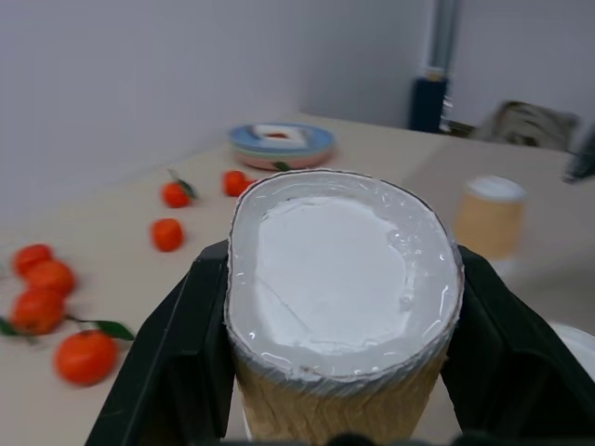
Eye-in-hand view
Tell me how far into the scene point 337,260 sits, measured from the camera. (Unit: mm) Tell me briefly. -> Approximately 75 millimetres.
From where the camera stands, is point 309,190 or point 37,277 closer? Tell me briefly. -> Going with point 309,190.
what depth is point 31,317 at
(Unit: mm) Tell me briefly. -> 332 millimetres, roughly.
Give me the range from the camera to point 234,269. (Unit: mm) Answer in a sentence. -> I'd say 72 millimetres.
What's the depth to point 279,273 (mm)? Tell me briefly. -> Approximately 72 millimetres.
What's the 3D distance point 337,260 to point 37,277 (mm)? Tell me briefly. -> Roughly 418 millimetres in a straight line.
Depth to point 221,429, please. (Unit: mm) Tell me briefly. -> Estimated at 66 millimetres.
